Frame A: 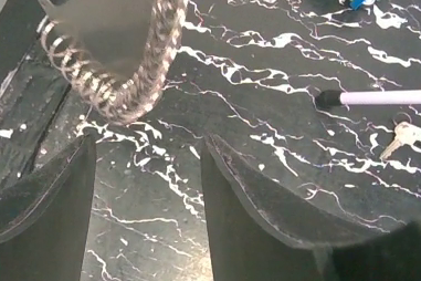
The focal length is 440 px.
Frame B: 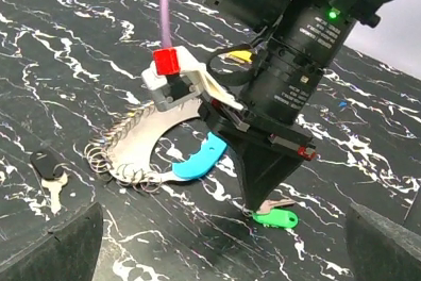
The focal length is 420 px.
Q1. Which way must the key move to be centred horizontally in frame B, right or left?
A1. right

